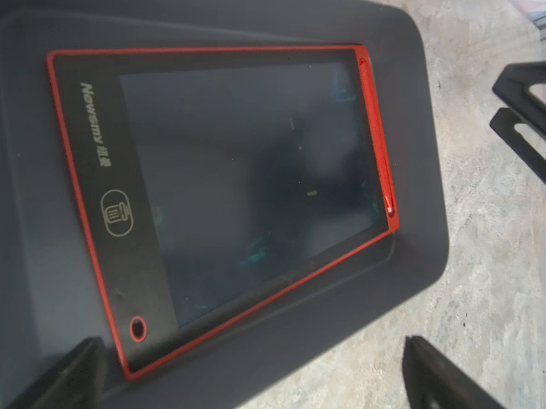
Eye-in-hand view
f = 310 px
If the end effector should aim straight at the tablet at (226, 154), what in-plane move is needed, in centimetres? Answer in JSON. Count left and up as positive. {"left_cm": 1.7, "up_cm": 1.5}
